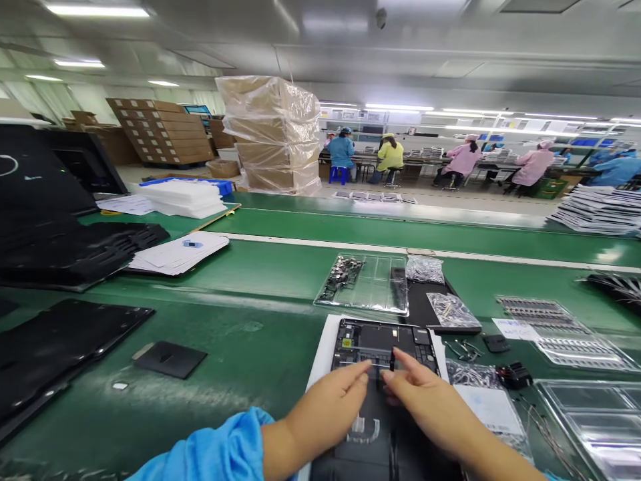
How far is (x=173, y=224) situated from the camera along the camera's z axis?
908 mm

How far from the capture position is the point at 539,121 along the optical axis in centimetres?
289.7

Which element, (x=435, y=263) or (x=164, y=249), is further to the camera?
(x=164, y=249)

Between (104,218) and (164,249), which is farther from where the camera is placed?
(104,218)

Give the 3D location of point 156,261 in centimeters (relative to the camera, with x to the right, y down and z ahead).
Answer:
(-47.0, 8.0, 67.7)

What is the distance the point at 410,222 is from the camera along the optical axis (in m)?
0.953

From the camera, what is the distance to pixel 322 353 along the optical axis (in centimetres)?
34.9

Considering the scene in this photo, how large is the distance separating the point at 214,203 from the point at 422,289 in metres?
0.977

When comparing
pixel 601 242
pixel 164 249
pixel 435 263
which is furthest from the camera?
pixel 601 242

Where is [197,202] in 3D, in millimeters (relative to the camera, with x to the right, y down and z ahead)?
(-521, -217, 982)

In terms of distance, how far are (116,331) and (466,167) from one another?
4.978 metres

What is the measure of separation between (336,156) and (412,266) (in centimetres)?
385.0

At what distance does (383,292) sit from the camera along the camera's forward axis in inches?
20.57

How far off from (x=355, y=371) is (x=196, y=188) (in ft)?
3.659

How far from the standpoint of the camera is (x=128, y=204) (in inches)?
44.14

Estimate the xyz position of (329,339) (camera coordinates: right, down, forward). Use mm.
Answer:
(18, 231, 367)

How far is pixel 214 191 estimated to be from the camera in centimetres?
105.6

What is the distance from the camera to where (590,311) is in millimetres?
480

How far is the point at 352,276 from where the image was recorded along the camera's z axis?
0.589 metres

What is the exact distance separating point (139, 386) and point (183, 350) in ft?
0.241

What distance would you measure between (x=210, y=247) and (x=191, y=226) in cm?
26.7

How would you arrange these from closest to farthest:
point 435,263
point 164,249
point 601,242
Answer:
point 435,263, point 164,249, point 601,242
